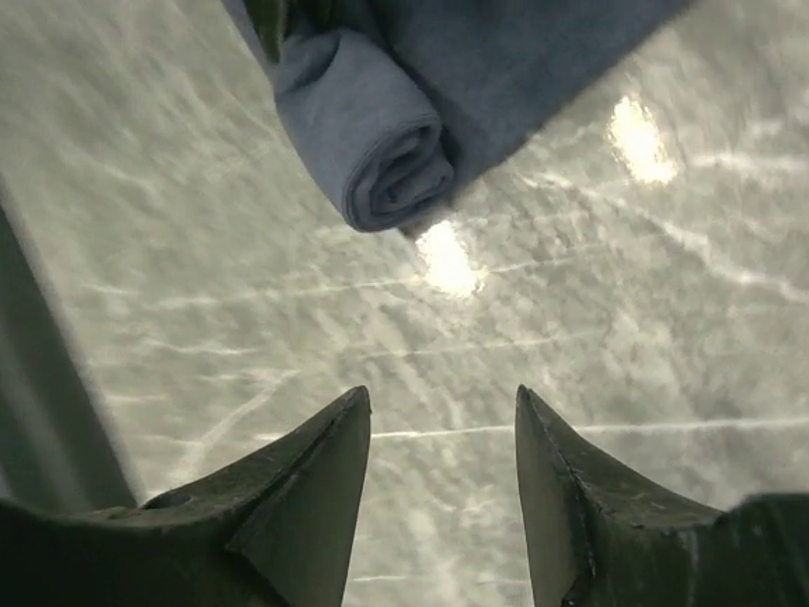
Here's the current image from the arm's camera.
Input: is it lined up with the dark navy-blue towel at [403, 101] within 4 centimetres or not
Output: Yes.
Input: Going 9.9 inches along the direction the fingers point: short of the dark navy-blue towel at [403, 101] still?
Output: No.
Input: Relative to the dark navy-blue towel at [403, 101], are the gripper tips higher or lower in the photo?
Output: Lower.
